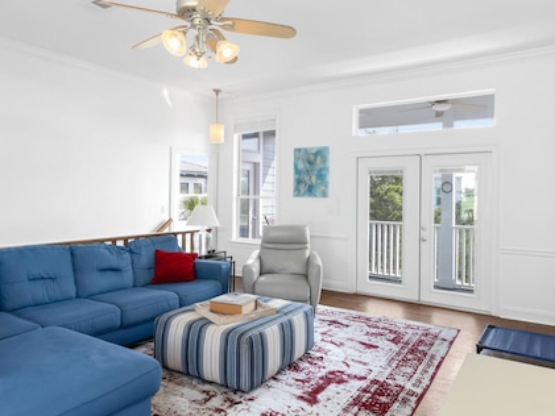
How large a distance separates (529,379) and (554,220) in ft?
11.6

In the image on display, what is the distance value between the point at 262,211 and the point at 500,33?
13.3 feet

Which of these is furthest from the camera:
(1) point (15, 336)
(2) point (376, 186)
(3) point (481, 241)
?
(2) point (376, 186)

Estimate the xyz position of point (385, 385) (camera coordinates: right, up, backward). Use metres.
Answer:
(0.76, -1.23, -2.86)

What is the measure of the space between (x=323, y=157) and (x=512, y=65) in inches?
98.4

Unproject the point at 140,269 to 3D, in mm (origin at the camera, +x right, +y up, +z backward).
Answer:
(-1340, -597, -4165)

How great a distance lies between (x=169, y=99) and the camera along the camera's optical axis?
587 centimetres

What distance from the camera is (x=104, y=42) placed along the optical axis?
416 cm

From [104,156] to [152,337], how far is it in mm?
2465

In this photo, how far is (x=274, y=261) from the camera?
4841 mm

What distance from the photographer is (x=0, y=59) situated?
165 inches

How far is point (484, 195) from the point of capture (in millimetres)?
4432

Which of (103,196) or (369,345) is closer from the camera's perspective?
(369,345)

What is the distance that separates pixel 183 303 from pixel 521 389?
3.12 metres

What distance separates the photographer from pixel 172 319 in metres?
3.08

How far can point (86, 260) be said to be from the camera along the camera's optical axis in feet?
12.5

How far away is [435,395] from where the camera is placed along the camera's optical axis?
2705mm

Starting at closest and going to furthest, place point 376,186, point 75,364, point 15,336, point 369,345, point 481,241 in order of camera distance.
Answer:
point 75,364
point 15,336
point 369,345
point 481,241
point 376,186

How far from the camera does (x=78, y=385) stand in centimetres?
196

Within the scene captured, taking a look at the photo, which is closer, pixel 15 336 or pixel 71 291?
pixel 15 336

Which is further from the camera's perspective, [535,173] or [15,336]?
[535,173]

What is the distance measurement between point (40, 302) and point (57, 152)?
6.33 ft

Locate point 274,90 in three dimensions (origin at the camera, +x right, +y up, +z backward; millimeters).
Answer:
(-28, 1727, -5905)
